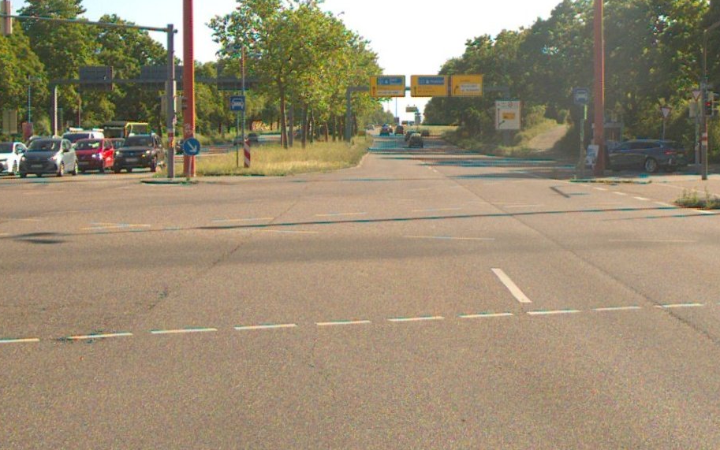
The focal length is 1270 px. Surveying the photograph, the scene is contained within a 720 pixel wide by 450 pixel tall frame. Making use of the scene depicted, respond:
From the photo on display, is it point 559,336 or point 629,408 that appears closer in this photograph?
point 629,408

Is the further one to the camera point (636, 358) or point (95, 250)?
point (95, 250)

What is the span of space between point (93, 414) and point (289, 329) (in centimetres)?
336

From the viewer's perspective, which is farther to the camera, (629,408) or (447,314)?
(447,314)

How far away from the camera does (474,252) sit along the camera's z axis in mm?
17303

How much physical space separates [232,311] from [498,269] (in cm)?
459

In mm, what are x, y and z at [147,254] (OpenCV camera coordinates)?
(-2841, 362, 17105)

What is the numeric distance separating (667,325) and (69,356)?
4.97 m

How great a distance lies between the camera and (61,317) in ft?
37.2

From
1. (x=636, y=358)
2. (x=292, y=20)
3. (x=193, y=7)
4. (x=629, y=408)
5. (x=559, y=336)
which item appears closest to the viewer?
(x=629, y=408)

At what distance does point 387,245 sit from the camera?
61.0 ft

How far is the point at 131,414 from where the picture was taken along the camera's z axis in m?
7.61

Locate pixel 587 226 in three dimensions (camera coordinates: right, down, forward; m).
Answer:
(3.97, 0.02, 22.21)

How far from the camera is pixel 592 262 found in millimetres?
16196

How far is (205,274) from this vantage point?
14.6 meters

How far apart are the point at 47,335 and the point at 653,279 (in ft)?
23.2

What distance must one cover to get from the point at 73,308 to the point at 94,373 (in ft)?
10.9

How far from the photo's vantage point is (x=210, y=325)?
426 inches

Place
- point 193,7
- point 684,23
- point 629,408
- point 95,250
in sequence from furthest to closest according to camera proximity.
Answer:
point 684,23, point 193,7, point 95,250, point 629,408

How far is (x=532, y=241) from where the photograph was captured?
19.3 m

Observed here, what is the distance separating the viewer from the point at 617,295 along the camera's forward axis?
13.0 m

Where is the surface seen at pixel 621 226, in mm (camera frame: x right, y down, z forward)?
(4529, 31, 22077)

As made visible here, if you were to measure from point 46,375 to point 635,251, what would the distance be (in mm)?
10710
